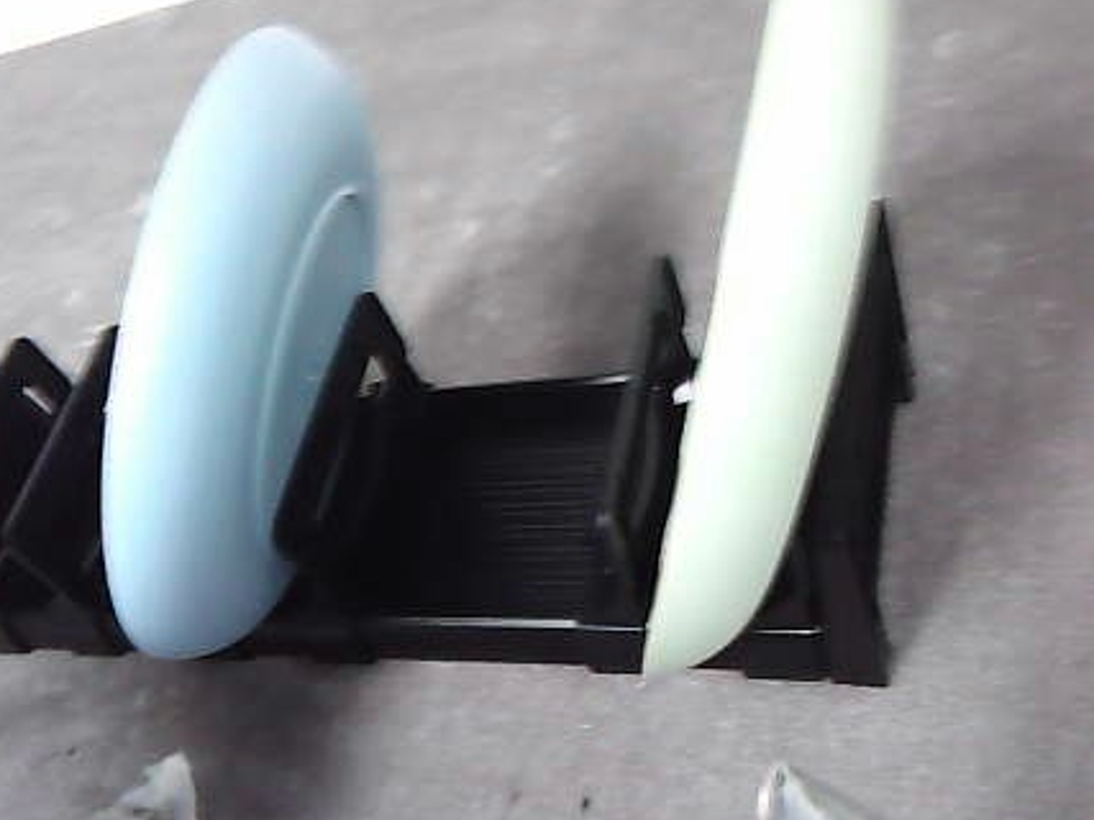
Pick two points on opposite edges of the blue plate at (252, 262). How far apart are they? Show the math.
Actual size ~ 18.3 cm
Edges: (147, 653), (317, 43)
Size in the image = sqrt((317 - 147)**2 + (653 - 43)**2) = 633 px
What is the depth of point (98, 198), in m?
0.681
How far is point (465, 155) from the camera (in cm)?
55.9
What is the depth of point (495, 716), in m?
0.388
